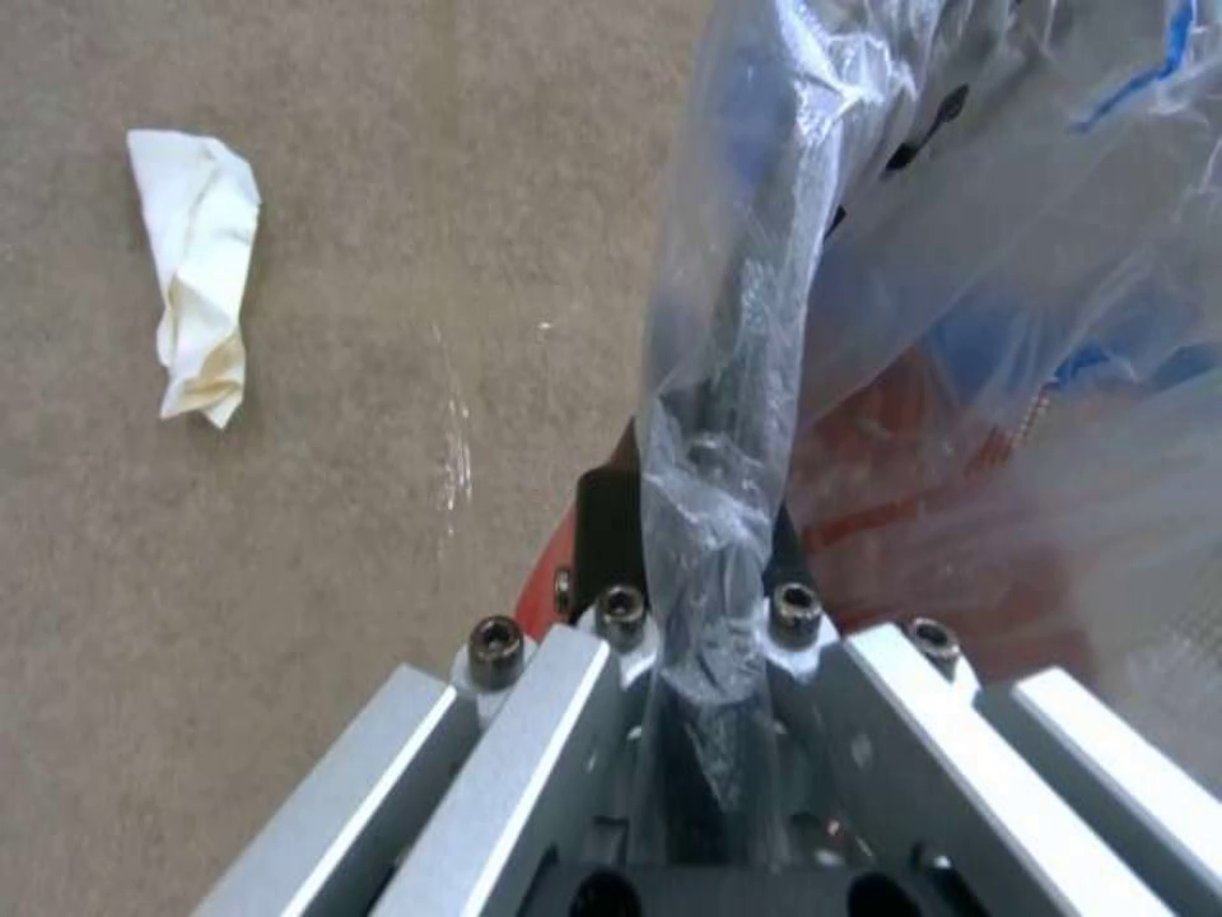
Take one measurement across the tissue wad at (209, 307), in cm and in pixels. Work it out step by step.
True size: about 21.1 cm
Edges: (189, 134), (224, 426)
Apparent size = sqrt((224 - 189)^2 + (426 - 134)^2) = 294 px
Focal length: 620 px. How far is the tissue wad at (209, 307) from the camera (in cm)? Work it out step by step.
Distance from the camera = focal length * true size / apparent size = 620 * 21.1 / 294 = 44.5 cm
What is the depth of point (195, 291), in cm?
45.5
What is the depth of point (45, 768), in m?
0.343
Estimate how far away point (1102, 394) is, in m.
0.172
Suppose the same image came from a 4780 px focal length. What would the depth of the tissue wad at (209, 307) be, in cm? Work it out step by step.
Distance from the camera = focal length * true size / apparent size = 4780 * 21.1 / 294 = 343.1 cm
